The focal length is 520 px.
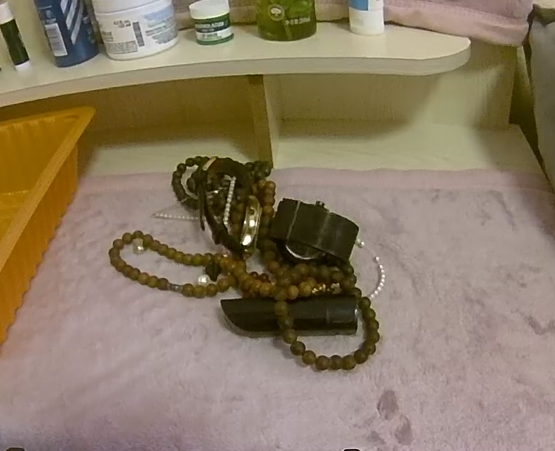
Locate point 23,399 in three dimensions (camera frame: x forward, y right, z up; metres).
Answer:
(0.273, -0.147, -0.099)

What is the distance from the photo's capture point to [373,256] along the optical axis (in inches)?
13.59

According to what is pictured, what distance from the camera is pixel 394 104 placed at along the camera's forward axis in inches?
19.30

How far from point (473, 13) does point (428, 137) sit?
4.93 inches

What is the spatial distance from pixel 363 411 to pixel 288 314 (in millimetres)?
67

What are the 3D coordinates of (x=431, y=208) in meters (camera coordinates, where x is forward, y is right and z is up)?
(0.384, 0.114, 0.015)

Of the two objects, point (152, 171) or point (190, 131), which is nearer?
point (152, 171)

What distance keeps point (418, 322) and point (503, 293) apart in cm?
6.5

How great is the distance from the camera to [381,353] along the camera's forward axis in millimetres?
288

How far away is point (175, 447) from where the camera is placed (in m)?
0.248

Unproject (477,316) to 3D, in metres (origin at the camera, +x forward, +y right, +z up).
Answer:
(0.303, 0.122, -0.049)

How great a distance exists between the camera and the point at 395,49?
38.0 cm

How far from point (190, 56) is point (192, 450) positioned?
0.947ft

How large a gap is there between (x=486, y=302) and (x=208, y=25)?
0.941 ft

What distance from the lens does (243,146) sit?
47.9 centimetres

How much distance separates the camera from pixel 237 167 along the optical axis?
1.351ft

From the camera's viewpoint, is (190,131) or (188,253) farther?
(190,131)

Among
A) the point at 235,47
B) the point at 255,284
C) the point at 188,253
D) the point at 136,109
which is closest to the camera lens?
the point at 255,284

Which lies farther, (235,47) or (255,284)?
(235,47)

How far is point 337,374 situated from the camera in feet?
0.918

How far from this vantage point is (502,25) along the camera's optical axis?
404 mm

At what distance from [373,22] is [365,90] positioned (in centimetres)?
9.2

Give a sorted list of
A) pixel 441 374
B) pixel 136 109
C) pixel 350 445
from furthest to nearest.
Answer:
1. pixel 136 109
2. pixel 441 374
3. pixel 350 445
